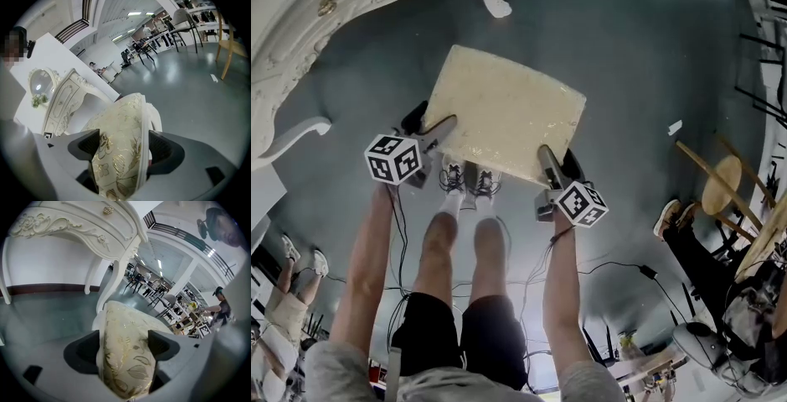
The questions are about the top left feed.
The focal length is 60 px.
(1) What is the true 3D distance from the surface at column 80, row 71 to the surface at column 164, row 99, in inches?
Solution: 44.1 in
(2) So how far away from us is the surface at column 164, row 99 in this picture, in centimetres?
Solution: 54.9 cm
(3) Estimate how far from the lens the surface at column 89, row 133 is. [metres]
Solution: 0.063 m
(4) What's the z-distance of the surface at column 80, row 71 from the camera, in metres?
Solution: 0.669 m
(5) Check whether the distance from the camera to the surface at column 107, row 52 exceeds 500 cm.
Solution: No
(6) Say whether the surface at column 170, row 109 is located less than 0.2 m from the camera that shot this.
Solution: No
